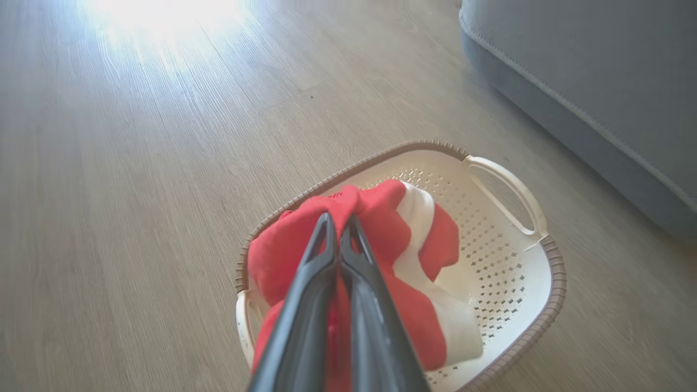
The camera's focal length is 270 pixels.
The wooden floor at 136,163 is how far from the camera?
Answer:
From where the picture was taken, the wooden floor at 136,163 is about 20.2 inches away.
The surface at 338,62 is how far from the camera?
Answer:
From where the picture was taken, the surface at 338,62 is about 24.1 inches away.
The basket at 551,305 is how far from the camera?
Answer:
From where the picture was taken, the basket at 551,305 is about 9.2 inches away.
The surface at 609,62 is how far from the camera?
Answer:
From where the picture was taken, the surface at 609,62 is about 12.2 inches away.
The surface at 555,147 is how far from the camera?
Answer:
From where the picture was taken, the surface at 555,147 is about 19.0 inches away.
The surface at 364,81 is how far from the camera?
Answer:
From where the picture was taken, the surface at 364,81 is about 22.8 inches away.
